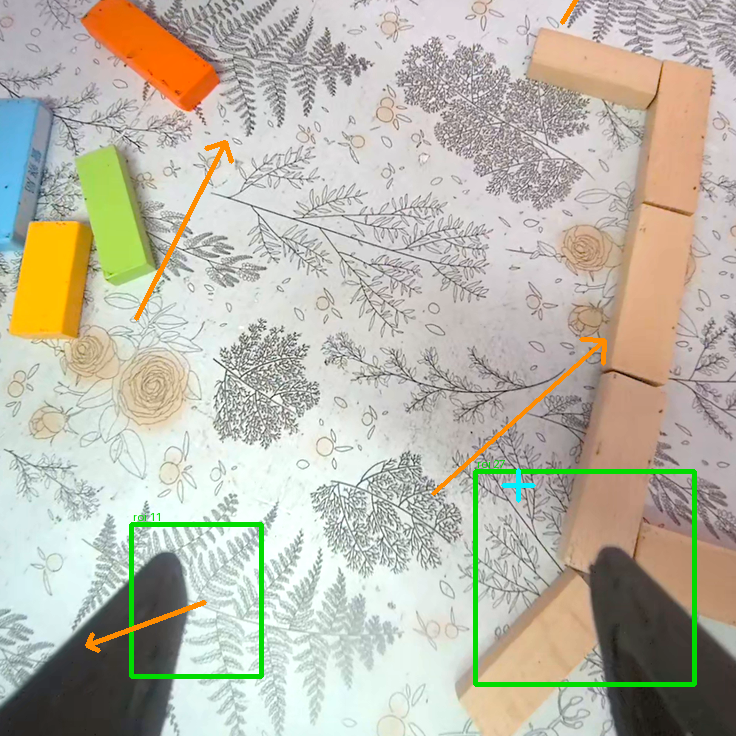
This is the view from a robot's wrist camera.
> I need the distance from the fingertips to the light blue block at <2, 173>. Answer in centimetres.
32
